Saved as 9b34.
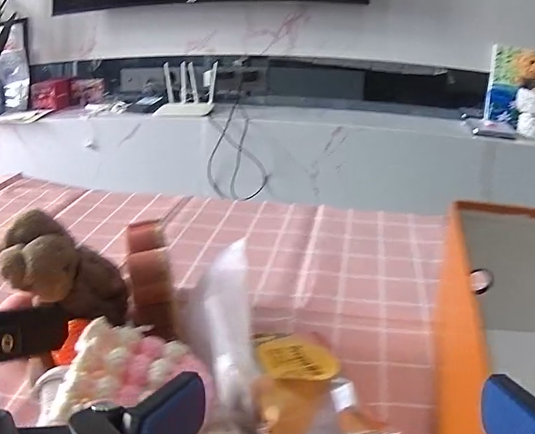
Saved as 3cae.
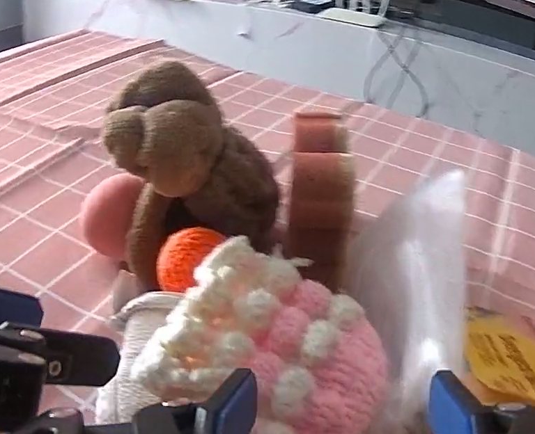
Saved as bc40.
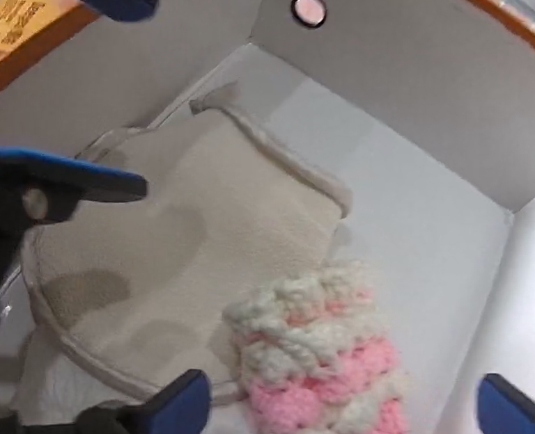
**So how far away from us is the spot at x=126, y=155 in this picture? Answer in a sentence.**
I'd say 0.8 feet.

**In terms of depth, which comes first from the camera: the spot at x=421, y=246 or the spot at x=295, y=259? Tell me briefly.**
the spot at x=295, y=259

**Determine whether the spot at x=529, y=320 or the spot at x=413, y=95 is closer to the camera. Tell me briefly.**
The spot at x=529, y=320, I think.

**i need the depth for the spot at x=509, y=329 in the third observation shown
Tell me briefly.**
Approximately 0.7 feet.

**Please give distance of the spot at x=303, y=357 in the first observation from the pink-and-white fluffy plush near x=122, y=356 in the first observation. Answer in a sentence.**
I'd say 0.4 feet.

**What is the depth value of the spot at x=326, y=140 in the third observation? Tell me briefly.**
Estimated at 1.0 feet.

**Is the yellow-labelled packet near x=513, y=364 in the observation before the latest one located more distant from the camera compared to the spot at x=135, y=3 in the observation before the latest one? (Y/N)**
N

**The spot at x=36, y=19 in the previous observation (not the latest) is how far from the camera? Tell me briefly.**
Roughly 7.0 feet.

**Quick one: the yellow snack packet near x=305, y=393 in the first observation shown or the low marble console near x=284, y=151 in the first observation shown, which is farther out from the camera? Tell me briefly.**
The low marble console, I'd say.

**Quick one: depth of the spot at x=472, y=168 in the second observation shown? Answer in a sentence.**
That's 1.5 feet.

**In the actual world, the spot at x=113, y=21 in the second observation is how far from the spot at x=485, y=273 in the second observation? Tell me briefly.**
About 6.4 feet.

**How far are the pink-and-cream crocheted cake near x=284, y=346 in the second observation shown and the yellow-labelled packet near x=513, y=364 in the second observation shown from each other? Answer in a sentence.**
My estimate is 0.3 feet.

